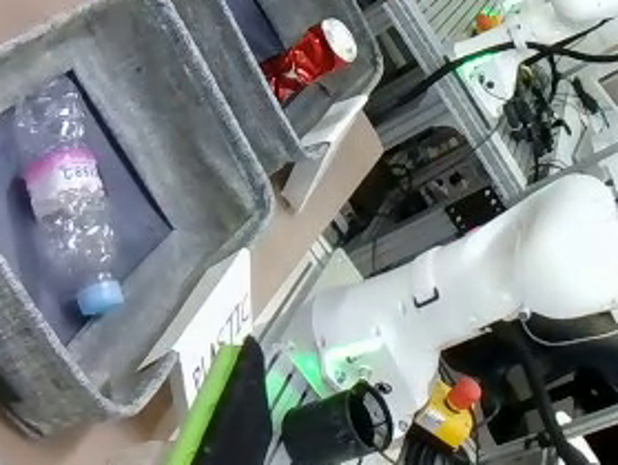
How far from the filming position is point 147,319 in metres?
0.596

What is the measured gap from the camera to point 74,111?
612 millimetres

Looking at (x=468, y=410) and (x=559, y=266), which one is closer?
(x=559, y=266)

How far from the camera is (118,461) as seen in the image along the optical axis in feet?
1.833

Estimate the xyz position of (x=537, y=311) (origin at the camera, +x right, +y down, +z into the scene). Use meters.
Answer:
(0.255, 0.091, 0.877)

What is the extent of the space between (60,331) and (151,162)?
0.181 metres

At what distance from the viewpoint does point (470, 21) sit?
85.72 inches

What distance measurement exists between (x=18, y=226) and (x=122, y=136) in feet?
0.466

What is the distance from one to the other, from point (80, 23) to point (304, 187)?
0.991 feet

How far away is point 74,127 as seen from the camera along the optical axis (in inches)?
23.20

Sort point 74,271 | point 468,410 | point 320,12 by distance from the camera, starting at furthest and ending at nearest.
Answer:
point 468,410 > point 320,12 > point 74,271

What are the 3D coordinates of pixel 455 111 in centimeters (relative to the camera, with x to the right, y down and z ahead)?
(34.7, -28.8, 188.3)

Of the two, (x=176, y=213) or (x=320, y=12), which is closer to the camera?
(x=176, y=213)

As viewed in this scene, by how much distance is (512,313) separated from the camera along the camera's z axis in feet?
3.011

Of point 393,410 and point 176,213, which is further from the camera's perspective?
point 393,410

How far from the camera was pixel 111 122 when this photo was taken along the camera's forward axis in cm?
65.6

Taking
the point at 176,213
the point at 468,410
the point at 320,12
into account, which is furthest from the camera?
the point at 468,410

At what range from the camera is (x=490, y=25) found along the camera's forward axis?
6.654 feet

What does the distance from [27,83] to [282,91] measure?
330 millimetres

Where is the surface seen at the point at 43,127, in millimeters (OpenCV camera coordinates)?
(-205, -77, 590)

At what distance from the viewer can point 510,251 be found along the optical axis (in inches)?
35.24

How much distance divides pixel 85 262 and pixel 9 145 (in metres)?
0.109

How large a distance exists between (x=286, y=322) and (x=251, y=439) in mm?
858
